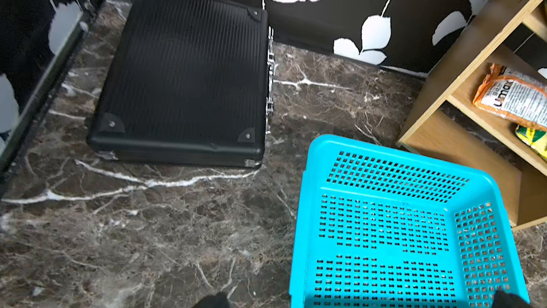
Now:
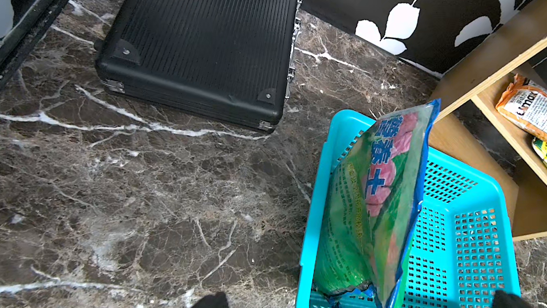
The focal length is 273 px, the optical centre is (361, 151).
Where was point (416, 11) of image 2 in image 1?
[387, 20]
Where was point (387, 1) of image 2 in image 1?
[357, 17]
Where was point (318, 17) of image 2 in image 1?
[294, 46]
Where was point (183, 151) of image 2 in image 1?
[178, 201]
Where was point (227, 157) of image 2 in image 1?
[219, 198]
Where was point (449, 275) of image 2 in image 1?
[455, 275]
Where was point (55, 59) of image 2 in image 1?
[55, 141]
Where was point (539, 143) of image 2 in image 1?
[523, 130]
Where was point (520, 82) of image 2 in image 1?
[497, 72]
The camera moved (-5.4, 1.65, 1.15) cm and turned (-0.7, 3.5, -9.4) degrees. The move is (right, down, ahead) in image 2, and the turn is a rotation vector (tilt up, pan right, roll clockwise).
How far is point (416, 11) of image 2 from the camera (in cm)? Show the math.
In image 1: (387, 20)
Lens distortion: small, but non-square pixels can throw off triangulation
Depth by eye ~ 58.0 cm
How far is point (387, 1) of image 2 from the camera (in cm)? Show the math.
In image 1: (357, 17)
Lens distortion: small, but non-square pixels can throw off triangulation
Depth by eye ~ 56.4 cm
